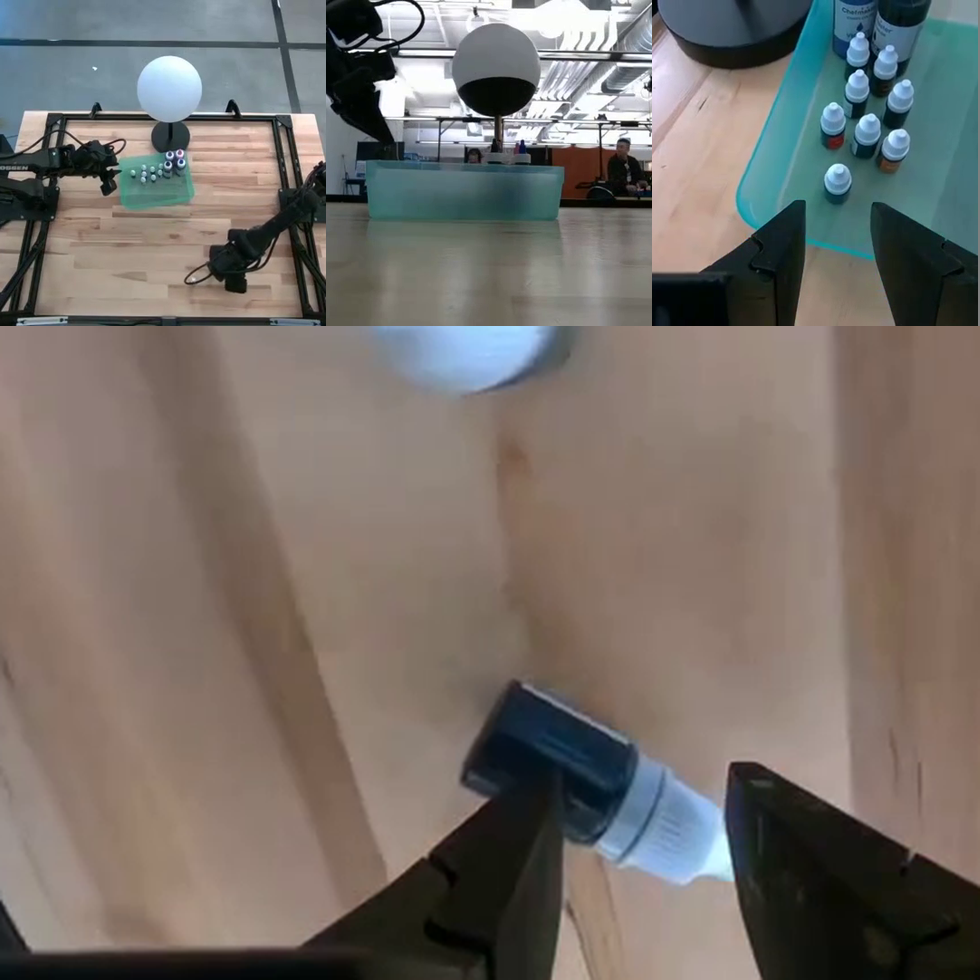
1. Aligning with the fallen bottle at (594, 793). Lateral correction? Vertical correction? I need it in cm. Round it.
For a straight-on approach to the fallen bottle at (594, 793), shift the end effector 1 centimeter left and 0 centimeters down.
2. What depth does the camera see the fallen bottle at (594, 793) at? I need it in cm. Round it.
The fallen bottle at (594, 793) has a depth from the camera of 11 centimeters.
